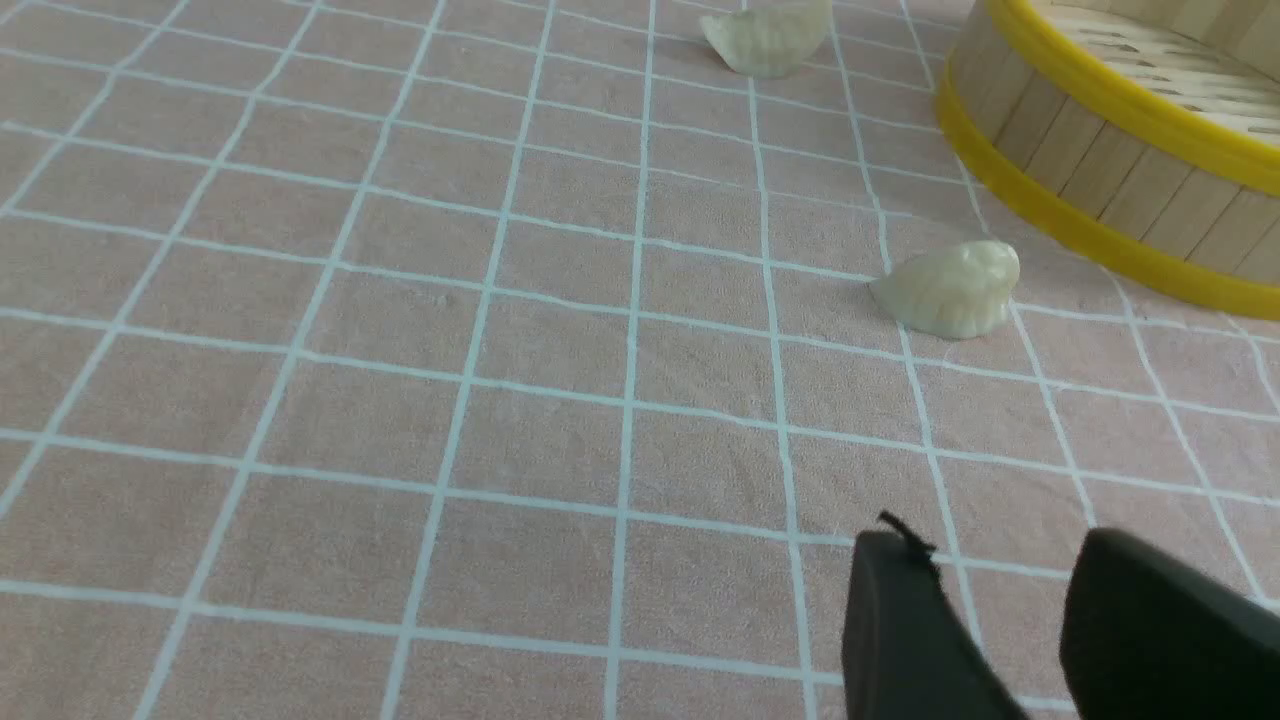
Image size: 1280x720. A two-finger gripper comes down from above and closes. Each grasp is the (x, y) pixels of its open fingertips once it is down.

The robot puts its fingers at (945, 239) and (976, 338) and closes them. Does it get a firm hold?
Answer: Yes

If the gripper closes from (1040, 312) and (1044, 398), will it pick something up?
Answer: No

